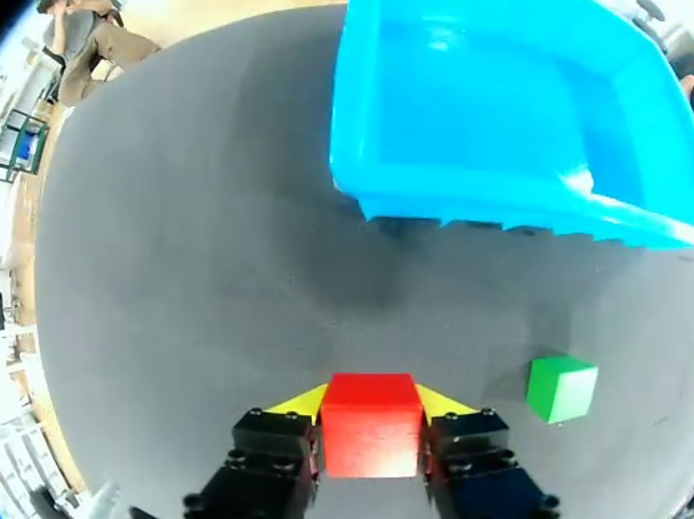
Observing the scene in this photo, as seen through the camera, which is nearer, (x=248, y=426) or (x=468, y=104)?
(x=248, y=426)

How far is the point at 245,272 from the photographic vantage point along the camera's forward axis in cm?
14.4

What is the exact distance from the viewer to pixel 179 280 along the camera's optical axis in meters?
0.148

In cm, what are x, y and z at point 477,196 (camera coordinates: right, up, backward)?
(3.4, 1.7, -6.7)

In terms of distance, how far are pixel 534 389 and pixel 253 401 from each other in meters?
0.160

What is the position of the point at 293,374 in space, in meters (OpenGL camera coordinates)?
(-0.029, -0.060, -0.138)

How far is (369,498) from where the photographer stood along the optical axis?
12.9cm

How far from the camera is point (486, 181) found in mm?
65

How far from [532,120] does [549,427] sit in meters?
0.194

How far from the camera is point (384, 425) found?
0.251 feet

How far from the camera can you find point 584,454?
111mm

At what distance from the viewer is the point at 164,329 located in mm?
148

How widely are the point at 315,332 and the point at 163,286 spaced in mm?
103

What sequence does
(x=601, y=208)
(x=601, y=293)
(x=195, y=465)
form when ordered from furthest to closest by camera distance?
(x=195, y=465) > (x=601, y=293) > (x=601, y=208)

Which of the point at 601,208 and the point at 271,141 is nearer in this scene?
the point at 601,208

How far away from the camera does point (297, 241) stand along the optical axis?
0.142 meters

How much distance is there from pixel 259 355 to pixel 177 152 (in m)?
0.143

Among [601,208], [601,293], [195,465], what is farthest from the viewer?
[195,465]

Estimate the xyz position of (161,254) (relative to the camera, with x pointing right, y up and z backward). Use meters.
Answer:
(-0.118, 0.005, -0.151)

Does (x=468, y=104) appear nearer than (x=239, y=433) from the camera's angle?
No

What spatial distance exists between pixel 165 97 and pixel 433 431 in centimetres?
26.8

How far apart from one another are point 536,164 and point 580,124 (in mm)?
62

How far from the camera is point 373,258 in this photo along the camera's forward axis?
0.137m
